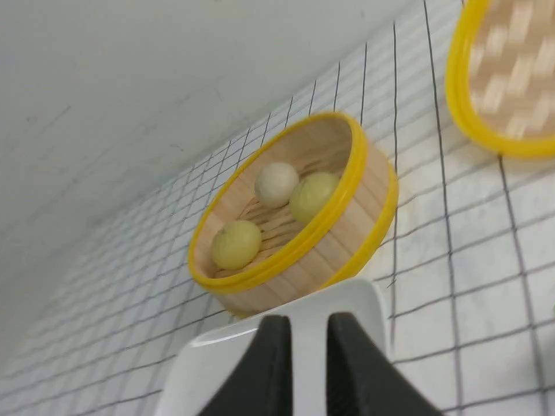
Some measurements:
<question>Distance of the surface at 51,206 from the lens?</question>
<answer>about 965 millimetres</answer>
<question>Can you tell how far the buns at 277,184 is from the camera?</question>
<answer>about 503 millimetres</answer>
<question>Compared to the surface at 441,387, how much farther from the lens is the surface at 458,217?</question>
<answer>about 81 millimetres</answer>
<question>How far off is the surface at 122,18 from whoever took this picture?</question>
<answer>about 717 millimetres</answer>
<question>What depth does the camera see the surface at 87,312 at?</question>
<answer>about 770 millimetres</answer>
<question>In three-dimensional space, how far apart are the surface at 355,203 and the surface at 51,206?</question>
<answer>about 738 millimetres</answer>
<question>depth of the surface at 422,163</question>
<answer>about 459 millimetres</answer>
